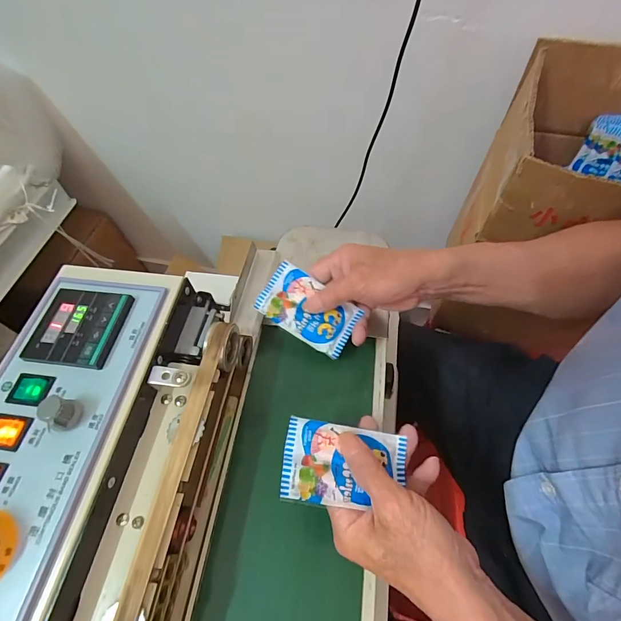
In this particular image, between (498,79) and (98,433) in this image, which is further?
(498,79)

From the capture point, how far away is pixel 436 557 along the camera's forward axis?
231 mm

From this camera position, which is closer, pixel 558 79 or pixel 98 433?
pixel 98 433

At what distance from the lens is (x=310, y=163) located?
0.877m

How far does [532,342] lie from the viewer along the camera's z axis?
0.643m

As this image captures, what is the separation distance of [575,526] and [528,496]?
43mm

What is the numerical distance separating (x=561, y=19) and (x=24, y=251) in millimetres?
1244

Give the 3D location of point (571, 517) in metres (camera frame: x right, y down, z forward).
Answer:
(0.196, 0.156, 0.268)

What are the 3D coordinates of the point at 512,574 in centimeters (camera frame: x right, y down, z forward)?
(23.4, 30.7, 41.2)

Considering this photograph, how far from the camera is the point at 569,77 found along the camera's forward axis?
0.531 meters

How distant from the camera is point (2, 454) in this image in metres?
0.263

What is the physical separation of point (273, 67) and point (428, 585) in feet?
2.212

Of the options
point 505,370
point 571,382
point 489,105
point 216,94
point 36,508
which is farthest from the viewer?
point 489,105

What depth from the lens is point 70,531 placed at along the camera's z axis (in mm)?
239

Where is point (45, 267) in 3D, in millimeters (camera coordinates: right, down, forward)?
(-634, -103, 852)

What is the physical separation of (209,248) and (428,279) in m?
1.067

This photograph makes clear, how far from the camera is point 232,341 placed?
360 millimetres

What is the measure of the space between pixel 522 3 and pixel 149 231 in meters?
1.278

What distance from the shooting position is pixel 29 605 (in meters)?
0.219

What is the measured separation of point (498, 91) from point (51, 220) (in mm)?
987

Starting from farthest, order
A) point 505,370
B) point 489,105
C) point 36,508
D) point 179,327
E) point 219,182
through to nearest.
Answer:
1. point 219,182
2. point 489,105
3. point 505,370
4. point 179,327
5. point 36,508

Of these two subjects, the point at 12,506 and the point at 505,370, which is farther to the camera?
the point at 505,370

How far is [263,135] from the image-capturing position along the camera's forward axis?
29.89 inches
